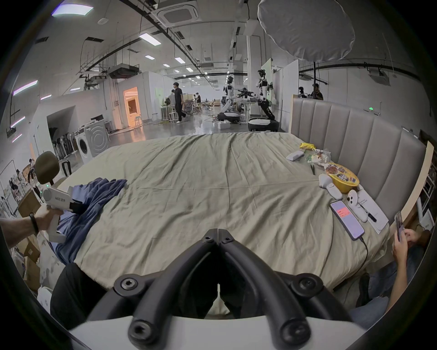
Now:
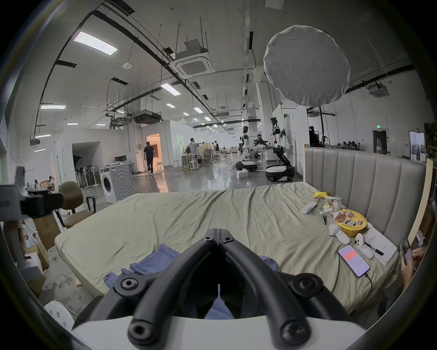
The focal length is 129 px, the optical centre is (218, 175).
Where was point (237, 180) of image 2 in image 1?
[218, 130]
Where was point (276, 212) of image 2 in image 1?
[259, 155]
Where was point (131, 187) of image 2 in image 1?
[108, 144]
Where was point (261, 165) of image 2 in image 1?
[244, 118]
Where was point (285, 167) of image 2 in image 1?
[269, 121]
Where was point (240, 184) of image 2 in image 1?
[221, 134]
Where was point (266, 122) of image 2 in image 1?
[253, 76]
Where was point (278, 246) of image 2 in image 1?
[262, 190]
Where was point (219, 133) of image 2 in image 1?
[201, 86]
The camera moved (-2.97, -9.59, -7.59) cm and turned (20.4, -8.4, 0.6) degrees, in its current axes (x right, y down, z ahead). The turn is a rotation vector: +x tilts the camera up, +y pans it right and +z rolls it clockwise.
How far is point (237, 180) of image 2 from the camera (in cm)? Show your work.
Same point in image 1: (218, 130)
Lens distortion: small
Corrected for the turn = (218, 130) rotated by (-20.4, 8.4, -0.6) degrees = (236, 177)
Disparity in y = 177 - 180 = -3 px, too small to triangulate
Estimated depth: about 352.1 cm
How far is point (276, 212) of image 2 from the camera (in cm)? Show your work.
Same point in image 1: (259, 155)
Lens distortion: too large to triangulate
Estimated depth: about 70.6 cm
